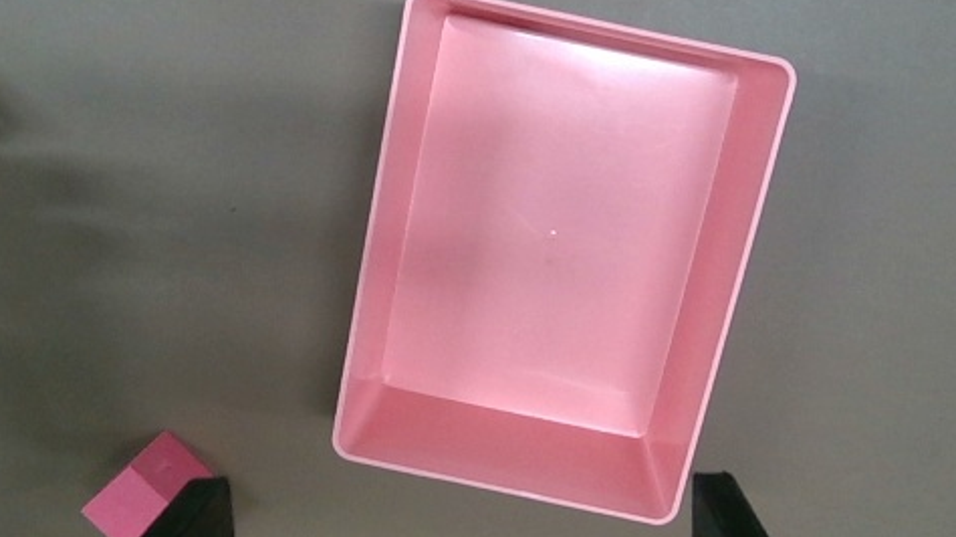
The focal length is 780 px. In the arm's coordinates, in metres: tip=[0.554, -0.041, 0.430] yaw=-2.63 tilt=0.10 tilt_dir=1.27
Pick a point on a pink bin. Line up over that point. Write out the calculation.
Pink bin: at (561, 261)
Where the gripper would land: (537, 173)
Gap right in the picture ≈ 0.019 m
Gap up in the picture ≈ -0.069 m
Picture right, in the arm's axes = (cos(yaw), sin(yaw)) = (cos(-2.63), sin(-2.63)) = (-0.872, -0.490)
Picture up, in the arm's axes = (-sin(yaw), cos(yaw)) = (0.490, -0.872)
Move = gap right * picture right + gap up * picture up = 0.019 * (-0.872, -0.490) + (-0.069) * (0.490, -0.872) = (-0.050, 0.051) m
Target = tip + move = (0.554, -0.041) + (-0.050, 0.051) = (0.504, 0.010) m
Distance to move = sqrt((-0.050)^2 + 0.051^2) = 0.071 m
Lined up before moving (within 0.02 m)? 0.071 >= 0.02, so no
